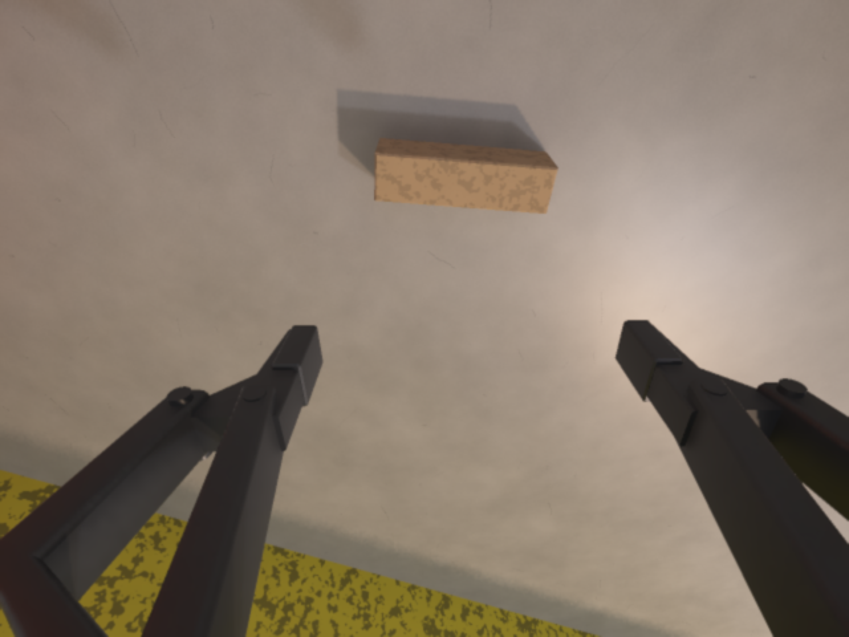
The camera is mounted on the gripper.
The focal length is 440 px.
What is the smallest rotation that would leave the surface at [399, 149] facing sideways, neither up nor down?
1 degree
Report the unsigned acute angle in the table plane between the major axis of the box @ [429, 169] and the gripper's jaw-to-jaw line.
6 degrees
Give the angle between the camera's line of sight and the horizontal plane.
53 degrees
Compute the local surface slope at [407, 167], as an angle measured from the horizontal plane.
0 degrees
